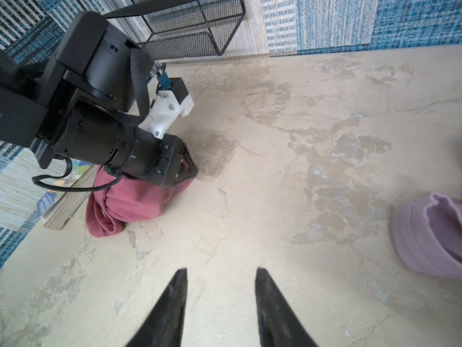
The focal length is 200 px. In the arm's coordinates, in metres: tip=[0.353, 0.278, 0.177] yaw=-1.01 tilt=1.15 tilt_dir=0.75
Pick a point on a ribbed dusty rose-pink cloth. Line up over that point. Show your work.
Ribbed dusty rose-pink cloth: pixel (132, 201)
Where the gripper would land: (276, 305)
Gap right in the image ≈ -0.186 m
Gap up in the image ≈ 0.130 m
Image right, in the arm's axes = (cos(yaw), sin(yaw)) = (cos(-1.01), sin(-1.01)) = (0.532, -0.847)
Image up, in the arm's axes = (-sin(yaw), cos(yaw)) = (0.847, 0.532)
Move = gap right × image right + gap up × image up = -0.186 × (0.532, -0.847) + 0.130 × (0.847, 0.532) = (0.011, 0.227) m
Goal = tip + move = (0.353, 0.278) + (0.011, 0.227) = (0.364, 0.505) m
Length of the move = √(0.011² + 0.227²) = 0.227 m
Lined up before moving (within 0.02 m)? 0.227 ≥ 0.02, so no
